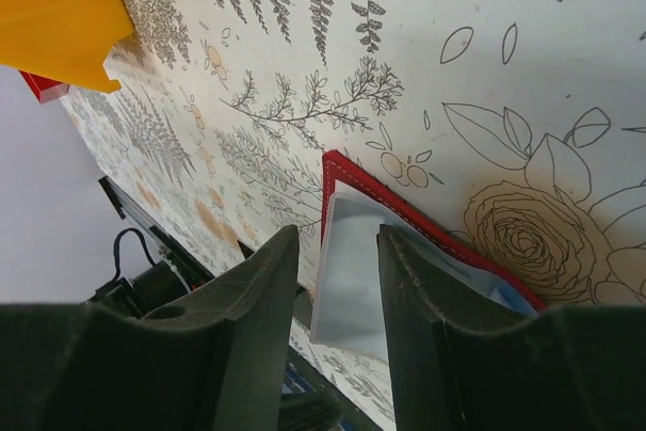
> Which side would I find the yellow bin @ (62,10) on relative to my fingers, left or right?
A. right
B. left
B
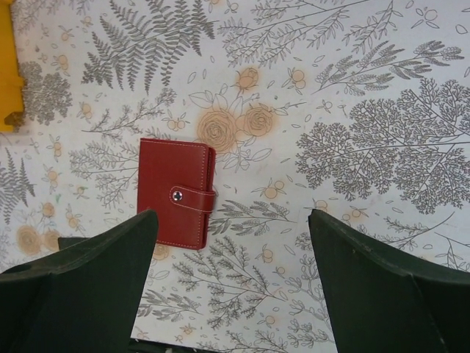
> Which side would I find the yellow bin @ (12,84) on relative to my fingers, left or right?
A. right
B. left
B
